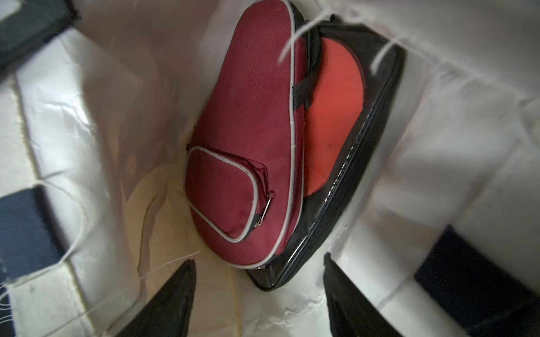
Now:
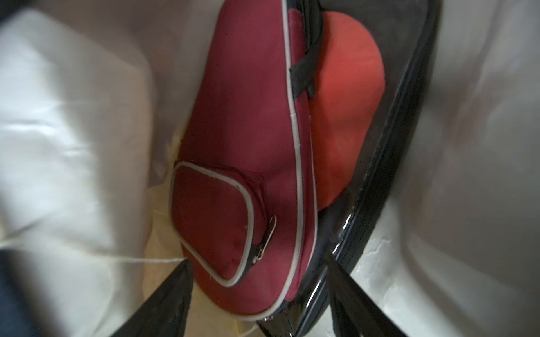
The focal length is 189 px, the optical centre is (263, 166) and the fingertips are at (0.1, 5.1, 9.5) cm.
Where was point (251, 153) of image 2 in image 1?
[256, 146]
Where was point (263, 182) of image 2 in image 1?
[265, 170]
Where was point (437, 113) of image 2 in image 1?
[388, 141]
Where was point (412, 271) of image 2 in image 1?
[357, 243]
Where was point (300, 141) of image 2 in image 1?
[296, 142]
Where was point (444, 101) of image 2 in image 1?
[393, 131]
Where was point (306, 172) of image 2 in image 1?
[298, 166]
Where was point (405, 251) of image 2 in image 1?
[355, 233]
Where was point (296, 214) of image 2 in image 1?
[287, 195]
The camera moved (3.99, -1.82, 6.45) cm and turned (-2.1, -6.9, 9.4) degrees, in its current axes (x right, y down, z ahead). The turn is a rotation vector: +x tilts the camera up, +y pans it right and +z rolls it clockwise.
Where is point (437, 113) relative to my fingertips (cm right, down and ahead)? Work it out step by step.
In image 1: (388, 141)
Lens distortion: small, but non-square pixels can throw off triangulation
Depth by eye ≈ 13.0 cm
Right of the camera ≈ 12.0 cm
Down from the camera ≈ -3.4 cm
From the fingertips = (right, down, depth) - fingertips = (12.0, -3.4, 13.0) - (0.1, 5.1, 9.5) = (11.9, -8.5, 3.5) cm
If I closed now, would that point be between the fingertips? no
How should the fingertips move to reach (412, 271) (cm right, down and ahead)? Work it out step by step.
In image 1: (357, 243)
Lens distortion: small
Corrected for the turn = (357, 243) rotated by (2.1, 6.9, -9.4) degrees = (398, 221)
Parallax in y = 221 - 271 = -50 px
Pixels from centre = 221 - 166 = 55 px
Depth = (focal length × move down - pixels from centre × move ahead) / parallax = (189 × (-1.82) - 55 × 6.45) / (-50) = (-343.98 - 354.75) / (-50) = -698.73 / (-50) = 14.0 cm
Right of the camera ≈ 11.1 cm
Down from the camera ≈ 7.3 cm
From the fingertips = (right, down, depth) - fingertips = (11.1, 7.3, 14.0) - (0.1, 5.1, 9.5) = (11.0, 2.2, 4.5) cm
If I closed now, would that point be between the fingertips? no
